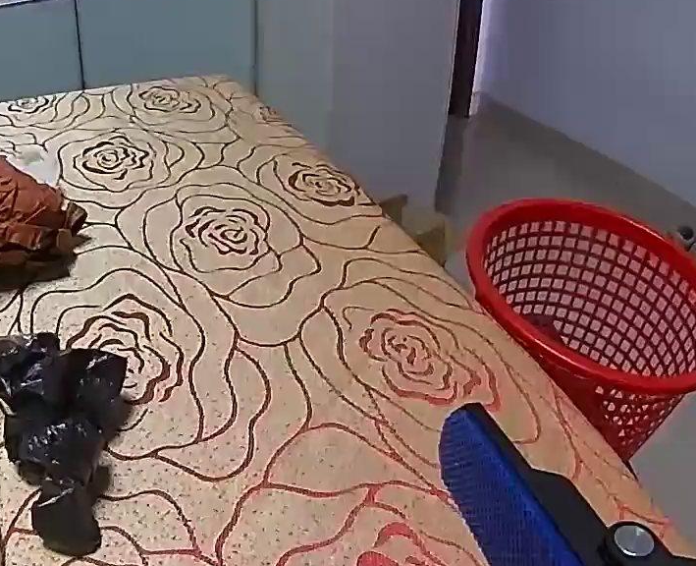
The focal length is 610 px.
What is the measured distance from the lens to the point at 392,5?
103.6 cm

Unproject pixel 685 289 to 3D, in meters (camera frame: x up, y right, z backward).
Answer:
(-0.009, 0.267, -0.420)

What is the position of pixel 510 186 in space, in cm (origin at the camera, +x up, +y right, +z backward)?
(31.8, 57.1, -202.2)

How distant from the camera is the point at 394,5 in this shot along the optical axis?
1.037m

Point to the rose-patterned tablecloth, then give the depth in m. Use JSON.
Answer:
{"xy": [293, 222], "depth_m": 0.391}

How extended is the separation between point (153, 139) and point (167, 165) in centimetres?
5.6

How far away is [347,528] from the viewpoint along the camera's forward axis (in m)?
0.219

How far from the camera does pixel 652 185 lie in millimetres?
1995

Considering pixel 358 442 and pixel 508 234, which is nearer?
pixel 358 442

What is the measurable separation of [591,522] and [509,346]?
23.9 centimetres

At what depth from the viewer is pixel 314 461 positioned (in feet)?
0.797

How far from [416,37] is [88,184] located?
0.872 m

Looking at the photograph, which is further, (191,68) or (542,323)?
(191,68)

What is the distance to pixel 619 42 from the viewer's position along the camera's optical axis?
1.912 metres

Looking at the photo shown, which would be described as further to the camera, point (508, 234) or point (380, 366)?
point (508, 234)

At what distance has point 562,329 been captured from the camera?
513mm

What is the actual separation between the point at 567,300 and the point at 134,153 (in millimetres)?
382

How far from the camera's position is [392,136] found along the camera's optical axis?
121.1cm
